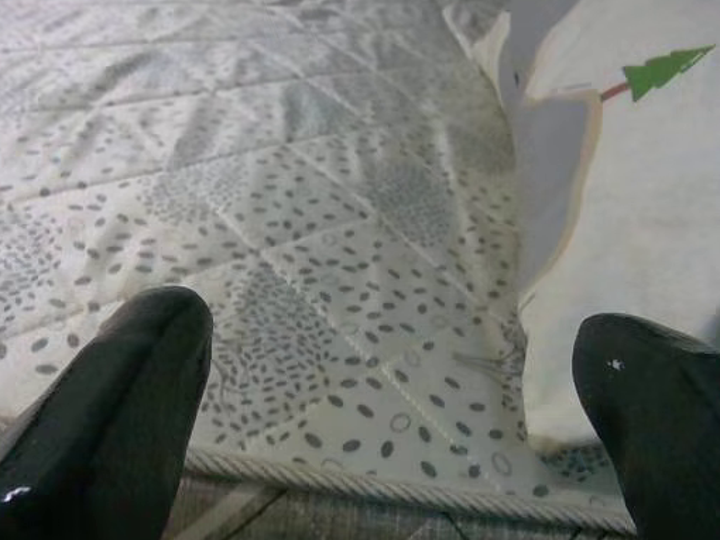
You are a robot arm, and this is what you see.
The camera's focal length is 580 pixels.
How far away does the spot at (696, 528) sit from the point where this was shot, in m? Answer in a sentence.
In camera coordinates, the spot at (696, 528) has a depth of 0.069 m.
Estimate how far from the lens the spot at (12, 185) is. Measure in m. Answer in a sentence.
The estimated depth of the spot at (12, 185) from the camera is 0.331 m.
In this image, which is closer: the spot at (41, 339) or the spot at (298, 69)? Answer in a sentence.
Of the two, the spot at (41, 339) and the spot at (298, 69), the one nearest the camera is the spot at (41, 339).
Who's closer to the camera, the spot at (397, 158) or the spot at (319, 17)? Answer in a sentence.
Between the spot at (397, 158) and the spot at (319, 17), the lens is nearest to the spot at (397, 158).
